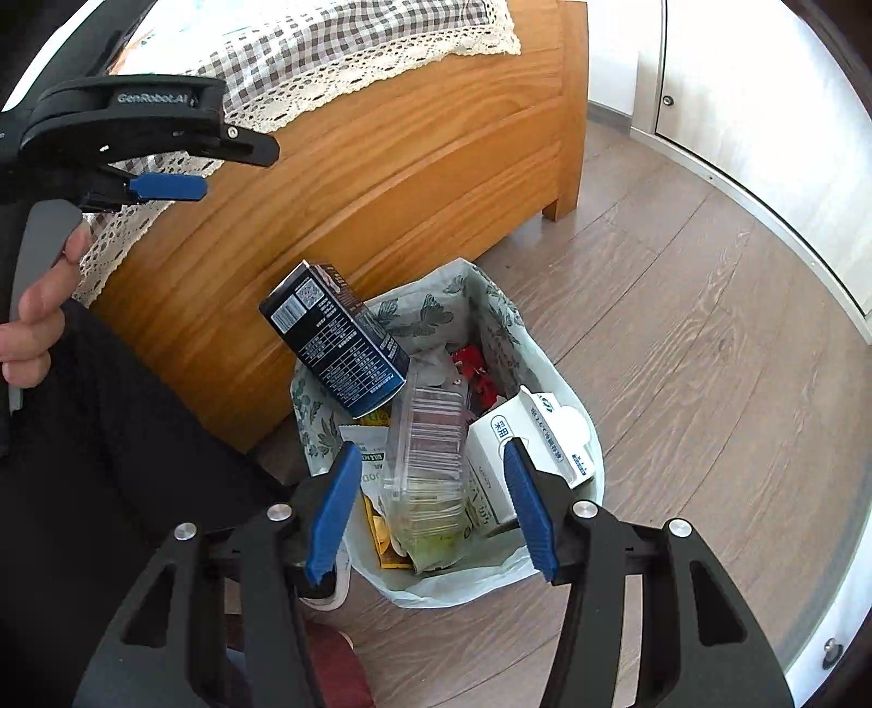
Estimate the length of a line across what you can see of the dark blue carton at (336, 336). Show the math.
Actual span ≈ 13.1 cm
Edges: (285, 277), (390, 400)
Span in pixels = √((390 − 285)² + (400 − 277)²) = 162 px
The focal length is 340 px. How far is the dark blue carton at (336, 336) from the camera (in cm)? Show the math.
Depth = focal length × actual span ÷ span in pixels = 340 × 13.1 ÷ 162 = 27.5 cm
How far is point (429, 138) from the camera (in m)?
0.281
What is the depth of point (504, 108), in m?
0.301
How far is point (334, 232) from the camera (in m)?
0.296
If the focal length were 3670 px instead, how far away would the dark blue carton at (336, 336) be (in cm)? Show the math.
Depth = focal length × actual span ÷ span in pixels = 3670 × 13.1 ÷ 162 = 296.8 cm
